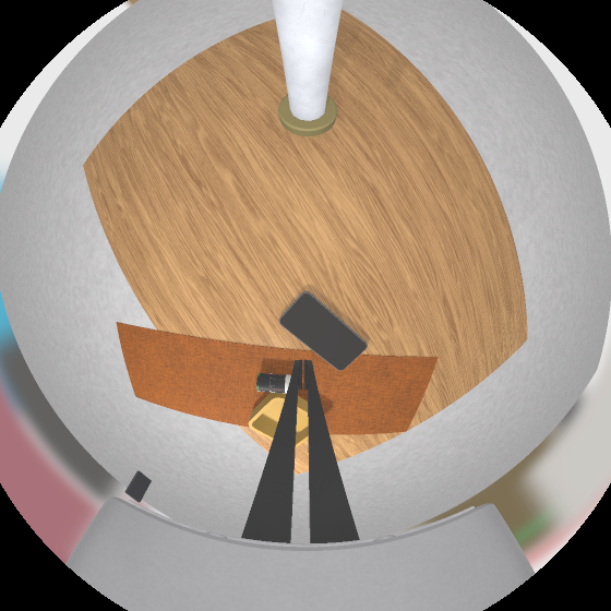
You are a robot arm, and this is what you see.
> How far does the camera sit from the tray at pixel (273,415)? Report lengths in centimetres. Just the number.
39.9
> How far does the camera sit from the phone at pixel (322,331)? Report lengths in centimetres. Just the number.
34.2
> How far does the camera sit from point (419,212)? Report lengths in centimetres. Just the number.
29.7
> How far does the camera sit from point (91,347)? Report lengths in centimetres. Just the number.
114.5
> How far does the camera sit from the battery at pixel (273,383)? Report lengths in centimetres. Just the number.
34.5
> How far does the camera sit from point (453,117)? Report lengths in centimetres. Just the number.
23.8
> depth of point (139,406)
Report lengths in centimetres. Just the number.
127.4
